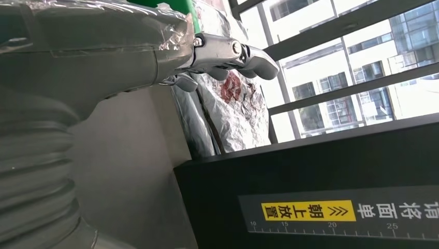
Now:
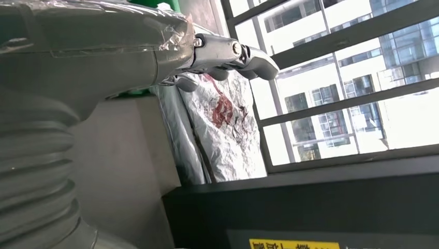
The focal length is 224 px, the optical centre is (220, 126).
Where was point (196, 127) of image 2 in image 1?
[205, 102]
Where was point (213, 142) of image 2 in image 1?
[222, 116]
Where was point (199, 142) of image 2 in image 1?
[208, 117]
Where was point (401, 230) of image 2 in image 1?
[414, 181]
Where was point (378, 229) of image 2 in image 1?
[390, 182]
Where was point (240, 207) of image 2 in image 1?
[251, 172]
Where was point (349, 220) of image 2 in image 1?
[361, 176]
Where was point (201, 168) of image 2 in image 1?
[211, 142]
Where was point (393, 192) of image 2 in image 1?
[405, 143]
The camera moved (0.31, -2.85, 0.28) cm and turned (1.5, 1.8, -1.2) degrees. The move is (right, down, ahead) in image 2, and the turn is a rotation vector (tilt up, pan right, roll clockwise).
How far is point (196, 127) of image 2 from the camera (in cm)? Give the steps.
Same point in image 1: (205, 102)
Lens distortion: small
Without the rotation = (205, 102) rotated by (-1.5, -1.8, 1.2) degrees = (198, 107)
Disparity in y = 107 - 127 = -20 px
Pixels from centre = 107 - 126 = -19 px
Depth = (focal length · move down - pixels from centre · move ahead) / disparity = (224 · (-2.85) - (-19) · 0.28) / (-20) = (-638.4 - (-5.32)) / (-20) = -633.08 / (-20) = 31.7 cm
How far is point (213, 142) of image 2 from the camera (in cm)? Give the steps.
Same point in image 1: (222, 116)
Lens distortion: small
Without the rotation = (222, 116) rotated by (-1.5, -1.8, 1.2) degrees = (215, 122)
Disparity in y = 122 - 142 = -20 px
Pixels from centre = 122 - 126 = -4 px
Depth = (focal length · move down - pixels from centre · move ahead) / disparity = (224 · (-2.85) - (-4) · 0.28) / (-20) = (-638.4 - (-1.12)) / (-20) = -637.28 / (-20) = 31.9 cm
